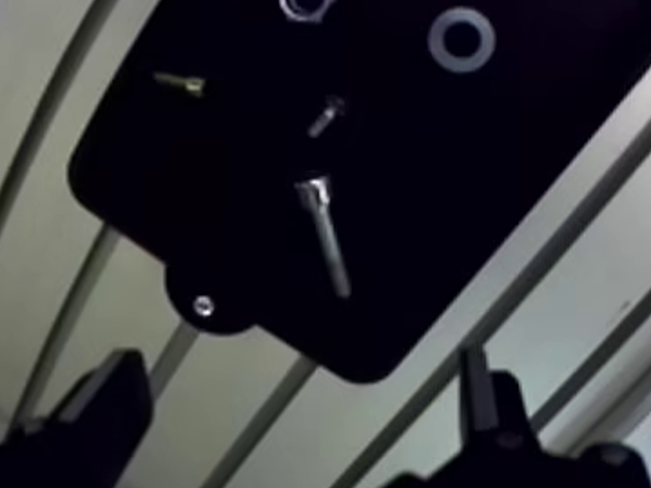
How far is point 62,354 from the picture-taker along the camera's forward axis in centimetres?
30.5

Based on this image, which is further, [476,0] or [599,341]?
[599,341]

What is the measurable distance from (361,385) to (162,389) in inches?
3.85

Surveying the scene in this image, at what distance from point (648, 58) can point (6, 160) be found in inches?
10.04

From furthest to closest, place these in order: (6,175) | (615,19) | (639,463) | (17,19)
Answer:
(6,175)
(17,19)
(615,19)
(639,463)

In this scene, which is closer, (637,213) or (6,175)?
(637,213)

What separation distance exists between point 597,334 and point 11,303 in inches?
10.29

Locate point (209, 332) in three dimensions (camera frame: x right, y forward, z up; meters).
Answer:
(-0.048, 0.283, -0.036)

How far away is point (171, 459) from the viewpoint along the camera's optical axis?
1.047 feet

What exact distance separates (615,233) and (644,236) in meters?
0.013

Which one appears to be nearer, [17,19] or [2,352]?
[17,19]

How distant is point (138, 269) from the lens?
28.5cm

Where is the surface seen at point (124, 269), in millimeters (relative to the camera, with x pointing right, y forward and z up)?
(-85, 286, -10)

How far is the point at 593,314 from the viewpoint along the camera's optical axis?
10.72 inches

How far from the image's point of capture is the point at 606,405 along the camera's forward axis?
288mm

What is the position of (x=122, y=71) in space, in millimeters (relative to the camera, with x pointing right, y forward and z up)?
(-74, 239, 62)

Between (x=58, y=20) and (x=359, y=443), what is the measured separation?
222 mm

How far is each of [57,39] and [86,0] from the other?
0.019 meters

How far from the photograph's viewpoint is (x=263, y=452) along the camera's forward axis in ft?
1.025

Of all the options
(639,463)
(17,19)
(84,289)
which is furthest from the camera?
(84,289)

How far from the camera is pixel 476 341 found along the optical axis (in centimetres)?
28.5

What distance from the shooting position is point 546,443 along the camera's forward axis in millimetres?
296

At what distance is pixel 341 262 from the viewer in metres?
0.268
